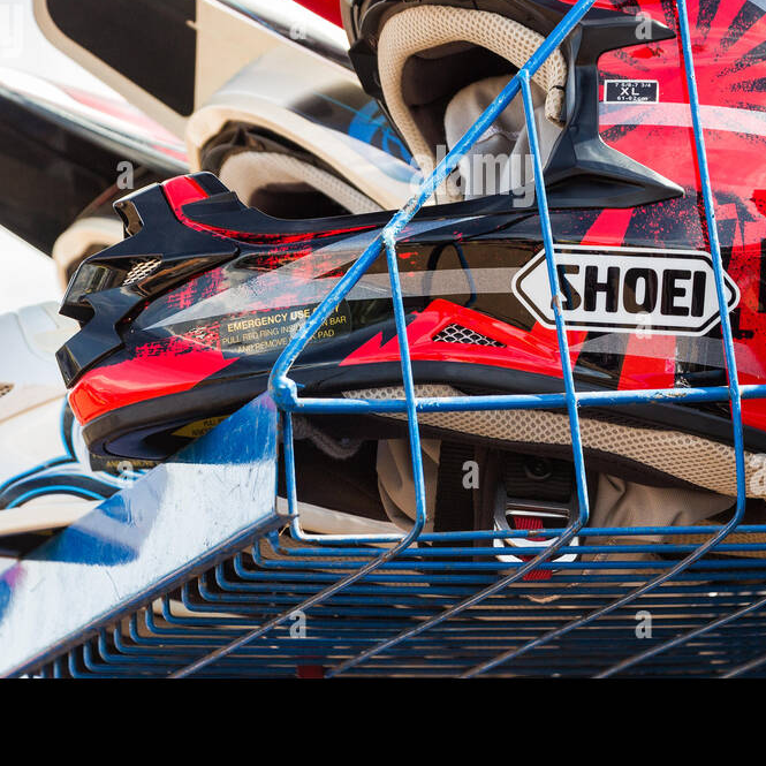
the warning label seen at (273, 328) depth ... 89 cm.
the motocross helmet seen at (606, 166) distance from viewpoint ... 90 cm.
